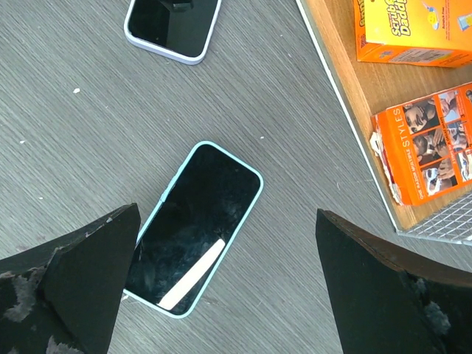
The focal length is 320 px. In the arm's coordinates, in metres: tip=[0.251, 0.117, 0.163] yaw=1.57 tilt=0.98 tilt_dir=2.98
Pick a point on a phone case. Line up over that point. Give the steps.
Phone case: pixel (203, 143)
Spot straight below the gripper: (191, 209)
Gap right in the image ≈ 0.009 m
Gap up in the image ≈ 0.059 m
Image right, in the arm's axes = (cos(yaw), sin(yaw)) = (cos(1.57), sin(1.57)) = (0.001, 1.000)
Image up, in the arm's axes = (-sin(yaw), cos(yaw)) = (-1.000, 0.001)
Move = gap right · image right + gap up · image up = 0.009 · (0.001, 1.000) + 0.059 · (-1.000, 0.001) = (-0.059, 0.009) m
New position = tip + move = (0.251, 0.117) + (-0.059, 0.009) = (0.192, 0.126) m
Distance to move = √((-0.059)² + 0.009²) = 0.060 m
Lined up to begin with (within 0.02 m)? 0.060 ≥ 0.02, so no
